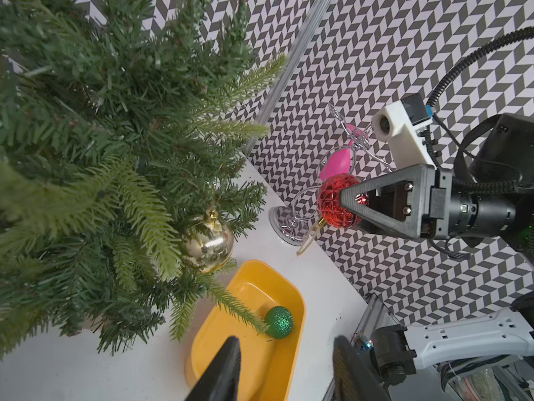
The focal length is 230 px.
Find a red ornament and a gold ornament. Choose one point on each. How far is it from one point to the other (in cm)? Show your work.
Red ornament: at (338, 216), depth ≈ 23.6 cm
Gold ornament: at (208, 237), depth ≈ 20.6 cm
Difference across the image ≈ 12.9 cm
Depth difference = 23.6 - 20.6 = 3.0 cm
Total distance = √(difference across the image² + depth difference²) = √(12.9² + 3.0²) = 13.2 cm
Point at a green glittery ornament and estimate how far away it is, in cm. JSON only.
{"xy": [278, 319], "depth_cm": 44.1}
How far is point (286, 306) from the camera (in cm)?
50.4
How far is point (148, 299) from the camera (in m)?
0.198
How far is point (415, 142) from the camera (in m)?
0.238
